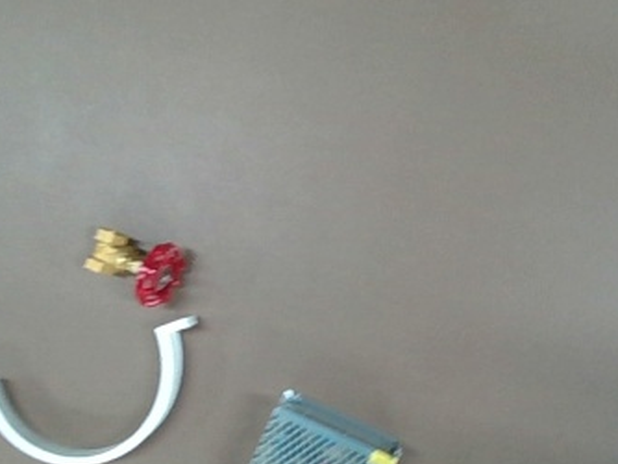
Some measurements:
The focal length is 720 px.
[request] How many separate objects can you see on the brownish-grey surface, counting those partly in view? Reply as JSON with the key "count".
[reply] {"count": 3}
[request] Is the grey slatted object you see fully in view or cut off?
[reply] It is cut off by the bottom edge of the view.
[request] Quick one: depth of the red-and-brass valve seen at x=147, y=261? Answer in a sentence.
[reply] The depth of the red-and-brass valve seen at x=147, y=261 is 0.540 meters.
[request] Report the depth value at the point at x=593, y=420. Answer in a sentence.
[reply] The range from the camera to the point at x=593, y=420 is 0.547 meters.
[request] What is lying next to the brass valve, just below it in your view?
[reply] A white curved strip is lying next to the valve.
